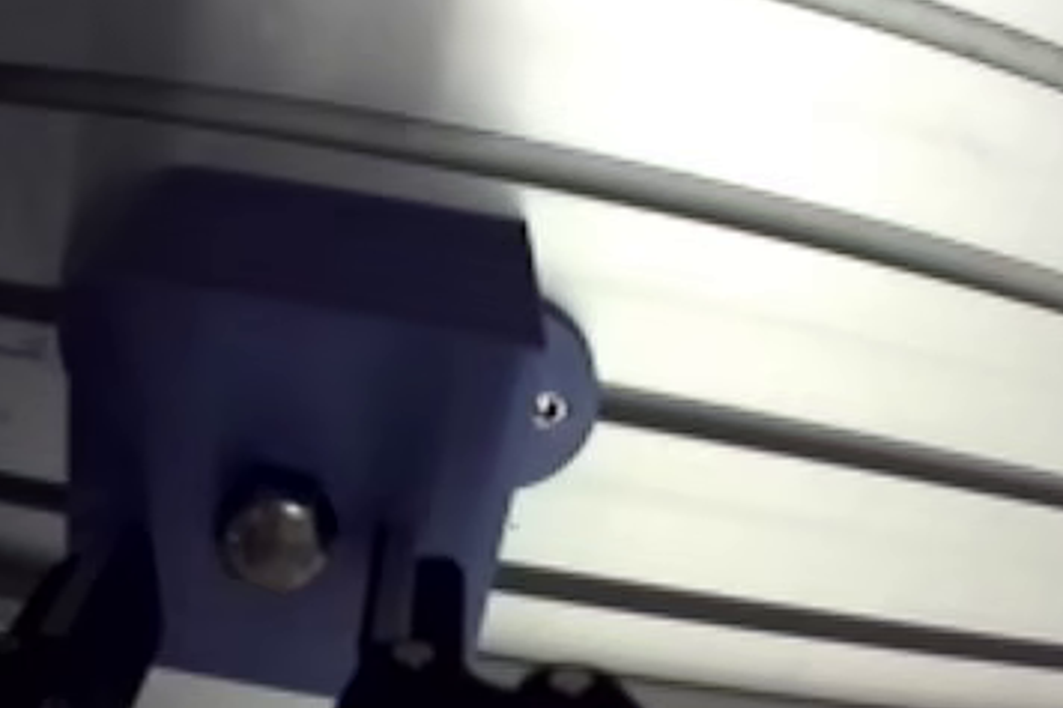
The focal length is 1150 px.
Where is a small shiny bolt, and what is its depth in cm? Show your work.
Pixel: (273, 536)
Endpoints: (224, 523), (326, 557)
Size in pixels = √((326 - 224)² + (557 - 523)²) = 108 px
Actual size ≈ 1.7 cm
Distance from the camera = focal length · actual size / size in pixels = 1150 · 1.7 / 108 = 18.1 cm
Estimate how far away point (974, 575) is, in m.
0.276
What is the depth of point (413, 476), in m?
0.181
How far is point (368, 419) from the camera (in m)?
0.177
